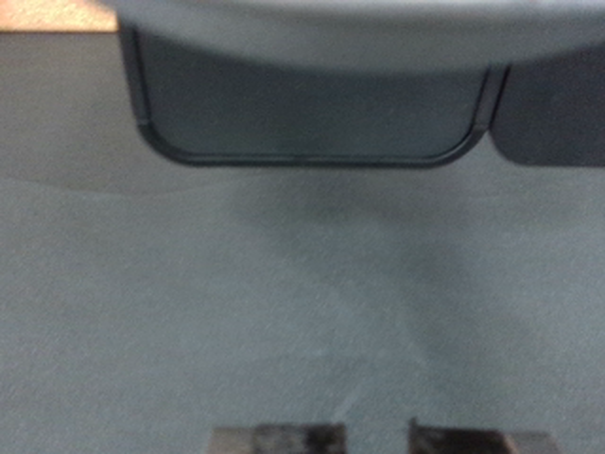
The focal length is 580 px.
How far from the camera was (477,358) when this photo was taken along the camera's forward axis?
0.889 feet

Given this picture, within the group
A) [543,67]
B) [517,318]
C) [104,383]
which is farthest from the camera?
[517,318]

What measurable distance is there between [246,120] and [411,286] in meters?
0.14

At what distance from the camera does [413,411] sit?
0.803 feet

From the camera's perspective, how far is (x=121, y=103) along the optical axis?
16.41 inches

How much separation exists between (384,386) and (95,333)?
0.14m

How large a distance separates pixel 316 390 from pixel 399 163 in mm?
105

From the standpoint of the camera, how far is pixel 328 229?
1.056ft

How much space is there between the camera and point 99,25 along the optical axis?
1.601 feet

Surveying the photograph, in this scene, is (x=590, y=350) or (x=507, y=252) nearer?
(x=590, y=350)

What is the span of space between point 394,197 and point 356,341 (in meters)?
0.11

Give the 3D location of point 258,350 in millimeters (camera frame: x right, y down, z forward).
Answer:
(-25, 57, 262)

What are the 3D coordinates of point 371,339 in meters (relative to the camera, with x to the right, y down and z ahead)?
(0.027, 0.053, 0.269)

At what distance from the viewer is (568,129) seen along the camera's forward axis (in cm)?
20.2

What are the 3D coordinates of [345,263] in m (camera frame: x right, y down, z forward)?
(0.017, 0.020, 0.303)

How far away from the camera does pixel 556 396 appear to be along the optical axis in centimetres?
26.3

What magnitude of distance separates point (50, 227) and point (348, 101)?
0.21 m

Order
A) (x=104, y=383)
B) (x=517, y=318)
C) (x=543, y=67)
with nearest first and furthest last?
(x=543, y=67) < (x=104, y=383) < (x=517, y=318)

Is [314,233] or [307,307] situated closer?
[307,307]

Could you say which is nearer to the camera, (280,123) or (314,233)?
(280,123)

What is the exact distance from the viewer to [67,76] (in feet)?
1.44

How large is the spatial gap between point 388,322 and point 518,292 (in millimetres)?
79

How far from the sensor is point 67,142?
14.88 inches
